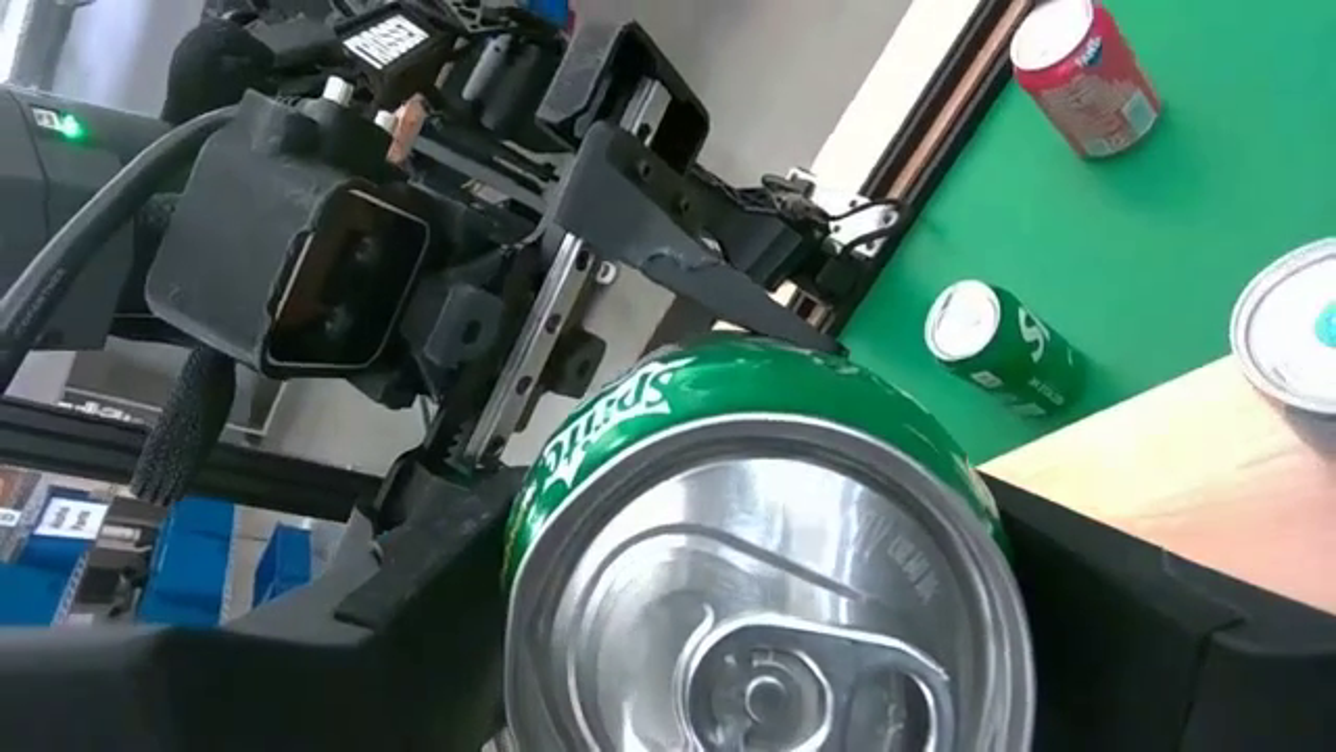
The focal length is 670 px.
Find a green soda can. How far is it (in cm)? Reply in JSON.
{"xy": [998, 347], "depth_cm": 43.4}
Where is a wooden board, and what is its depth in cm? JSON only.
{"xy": [1184, 466], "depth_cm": 31.5}
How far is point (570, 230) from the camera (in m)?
0.176
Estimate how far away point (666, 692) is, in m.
0.068
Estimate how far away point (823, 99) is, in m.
2.136
